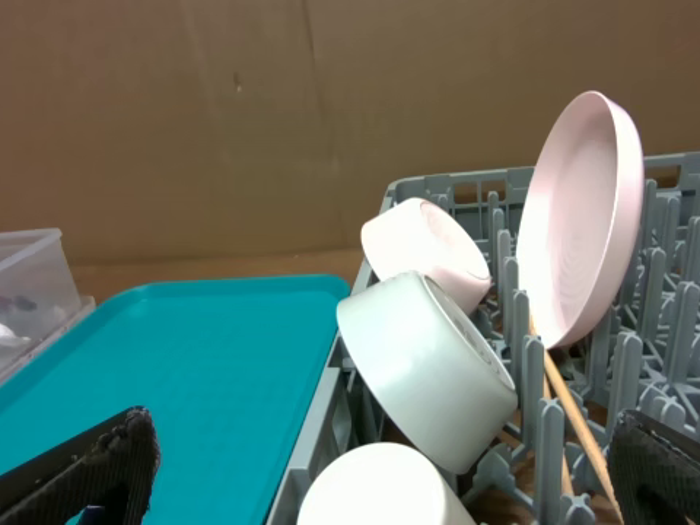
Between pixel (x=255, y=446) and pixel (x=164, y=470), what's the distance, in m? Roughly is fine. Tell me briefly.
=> About 0.07 m.
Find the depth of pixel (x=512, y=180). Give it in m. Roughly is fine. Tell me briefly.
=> That's 0.53 m.
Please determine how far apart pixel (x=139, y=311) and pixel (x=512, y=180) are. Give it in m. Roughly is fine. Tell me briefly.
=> About 0.46 m.
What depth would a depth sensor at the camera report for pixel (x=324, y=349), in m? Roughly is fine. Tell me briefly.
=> The camera is 0.44 m from pixel (x=324, y=349).
